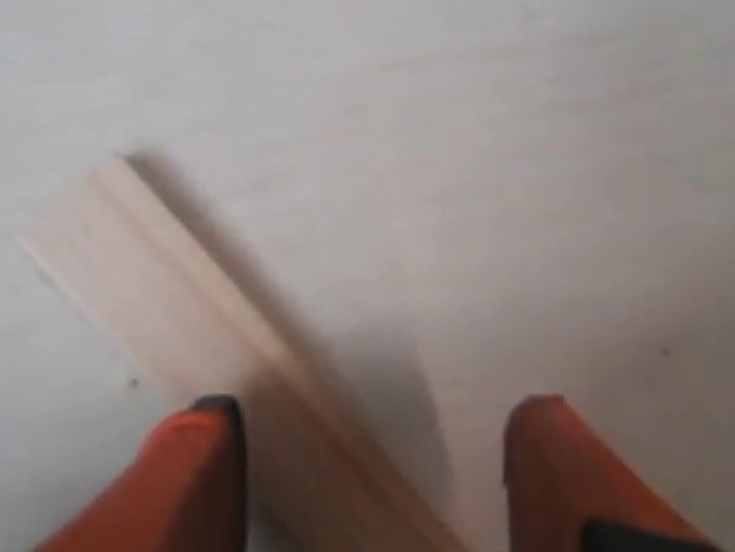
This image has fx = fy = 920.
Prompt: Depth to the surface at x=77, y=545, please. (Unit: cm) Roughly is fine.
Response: 8 centimeters.

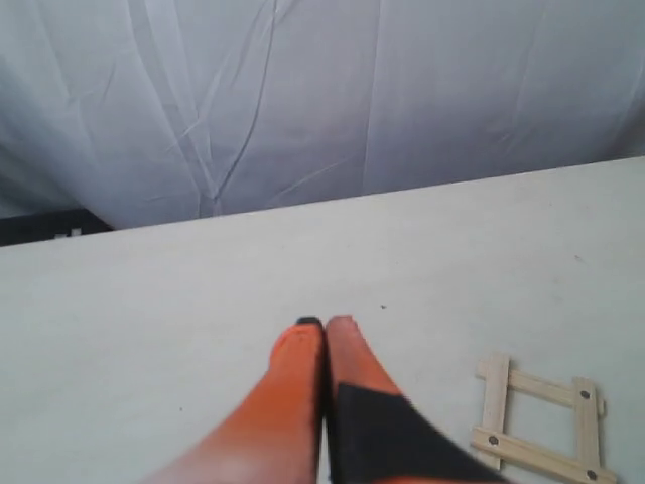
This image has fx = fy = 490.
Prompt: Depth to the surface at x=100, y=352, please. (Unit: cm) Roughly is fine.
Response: 47 centimeters.

